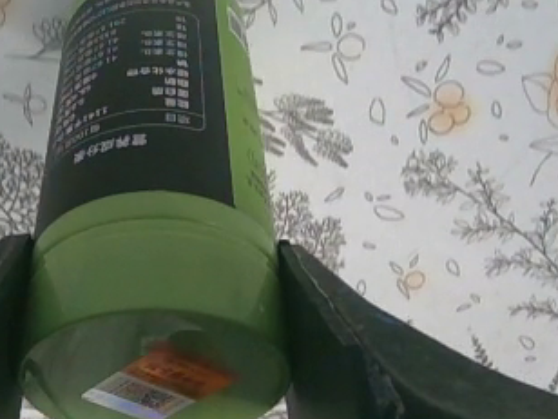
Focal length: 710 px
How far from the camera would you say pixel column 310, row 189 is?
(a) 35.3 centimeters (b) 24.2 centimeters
(b) 24.2 centimeters
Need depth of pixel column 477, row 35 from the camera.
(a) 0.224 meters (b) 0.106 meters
(a) 0.224 meters
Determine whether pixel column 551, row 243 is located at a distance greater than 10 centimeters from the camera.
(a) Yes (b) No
(a) Yes
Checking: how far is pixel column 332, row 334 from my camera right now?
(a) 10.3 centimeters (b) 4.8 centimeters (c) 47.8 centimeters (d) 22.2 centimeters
(a) 10.3 centimeters
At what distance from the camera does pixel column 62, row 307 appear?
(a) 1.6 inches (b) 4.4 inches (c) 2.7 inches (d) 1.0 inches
(b) 4.4 inches
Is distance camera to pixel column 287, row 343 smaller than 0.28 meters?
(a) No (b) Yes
(b) Yes
